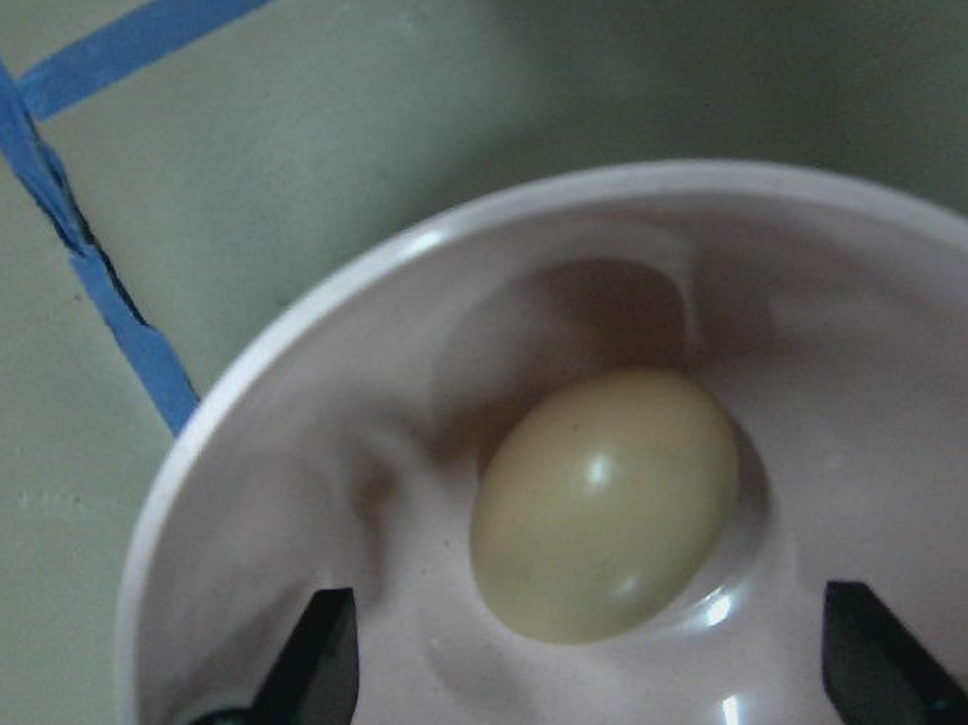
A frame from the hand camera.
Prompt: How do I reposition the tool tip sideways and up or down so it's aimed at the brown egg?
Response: Roughly 0.1 cm right and 3.2 cm up.

